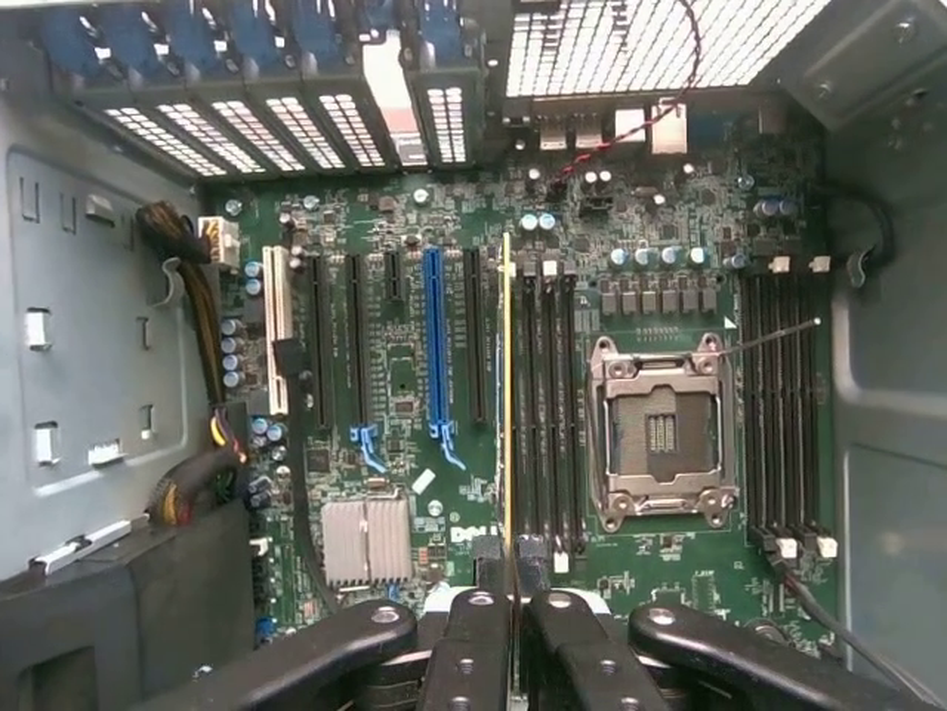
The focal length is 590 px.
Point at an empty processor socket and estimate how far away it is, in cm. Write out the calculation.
Position in the image: (663, 430)
Edges: (657, 354), (664, 515)
Size in pixels = √((664 - 657)² + (515 - 354)²) = 161 px
Physical size ≈ 8.4 cm
Depth = focal length · physical size / size in pixels = 590 · 8.4 / 161 = 30.8 cm
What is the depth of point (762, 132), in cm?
27.9
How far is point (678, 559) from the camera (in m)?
0.31
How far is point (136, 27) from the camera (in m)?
0.18
